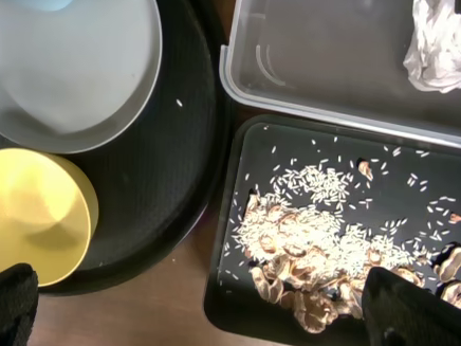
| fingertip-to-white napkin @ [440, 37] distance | 23.8cm |
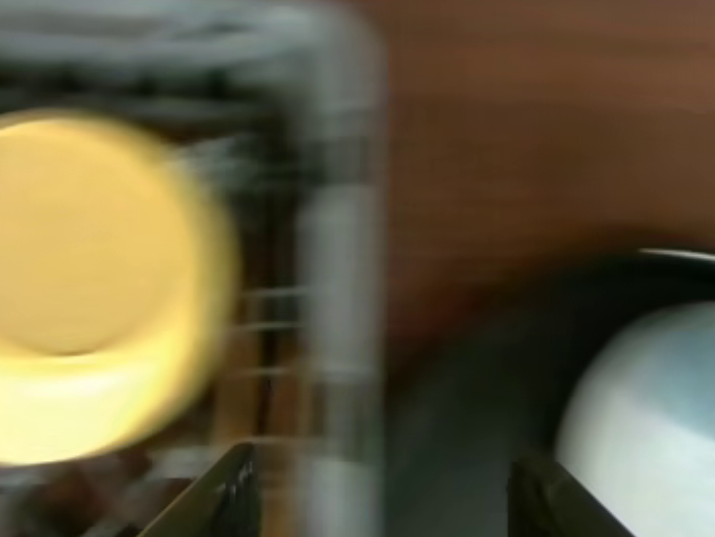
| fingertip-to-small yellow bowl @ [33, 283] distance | 14.4cm |
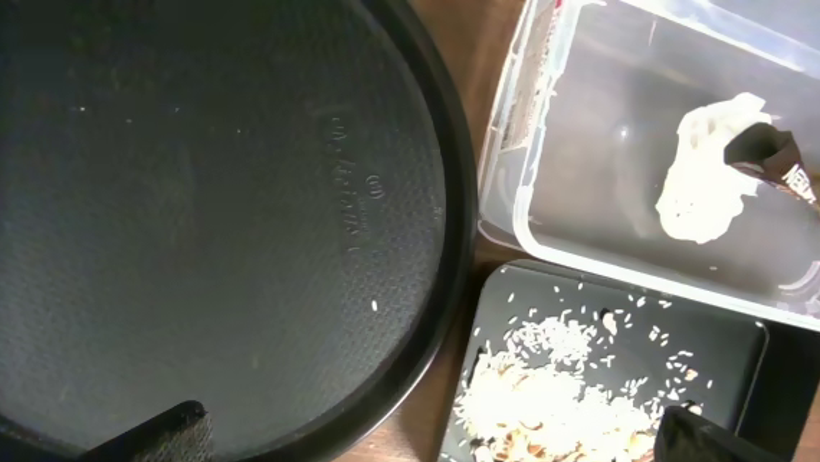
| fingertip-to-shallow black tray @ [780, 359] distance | 38.1cm |
